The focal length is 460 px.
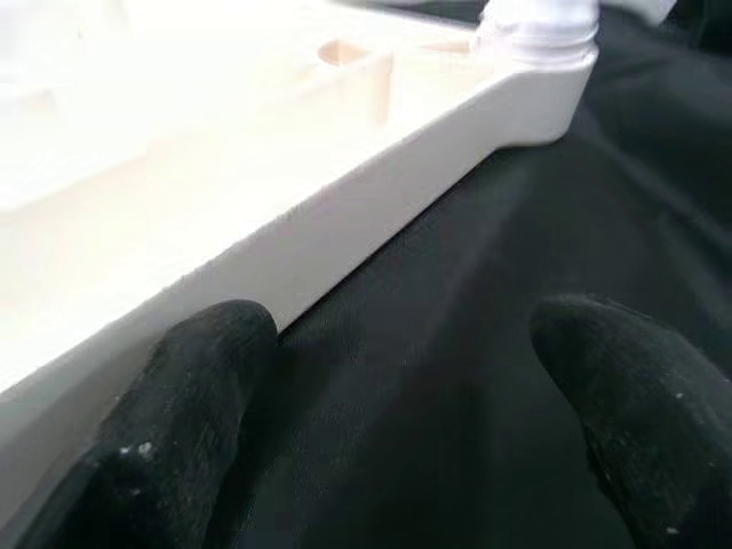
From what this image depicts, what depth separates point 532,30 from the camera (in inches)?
7.61

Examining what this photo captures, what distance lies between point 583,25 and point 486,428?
0.17 metres

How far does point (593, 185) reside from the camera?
8.50 inches

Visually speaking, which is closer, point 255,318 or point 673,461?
point 673,461

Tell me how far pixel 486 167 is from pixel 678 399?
169 millimetres

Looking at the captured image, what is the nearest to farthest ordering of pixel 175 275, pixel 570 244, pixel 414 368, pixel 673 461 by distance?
pixel 673 461 < pixel 175 275 < pixel 414 368 < pixel 570 244

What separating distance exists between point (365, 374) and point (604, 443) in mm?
63

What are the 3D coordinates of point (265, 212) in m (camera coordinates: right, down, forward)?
(-0.022, -0.012, 0.100)

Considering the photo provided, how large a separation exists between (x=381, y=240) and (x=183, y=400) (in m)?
0.09

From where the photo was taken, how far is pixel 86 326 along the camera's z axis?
0.07 m

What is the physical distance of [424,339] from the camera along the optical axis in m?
0.14

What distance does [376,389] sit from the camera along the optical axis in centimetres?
12.2

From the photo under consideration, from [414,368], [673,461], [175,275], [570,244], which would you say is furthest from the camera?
[570,244]

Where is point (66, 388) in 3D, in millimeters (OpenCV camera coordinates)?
(-48, 19, 73)

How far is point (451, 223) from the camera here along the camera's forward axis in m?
0.18

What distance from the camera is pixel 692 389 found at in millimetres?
62

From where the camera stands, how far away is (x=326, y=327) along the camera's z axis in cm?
13.8

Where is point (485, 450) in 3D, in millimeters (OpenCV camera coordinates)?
(29, 43, 110)

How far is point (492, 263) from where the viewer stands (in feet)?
0.54

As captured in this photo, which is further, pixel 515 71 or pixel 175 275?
pixel 515 71

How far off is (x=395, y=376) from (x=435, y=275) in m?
0.04

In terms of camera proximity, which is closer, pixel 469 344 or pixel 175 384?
pixel 175 384

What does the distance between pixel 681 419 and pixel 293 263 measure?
0.08 meters
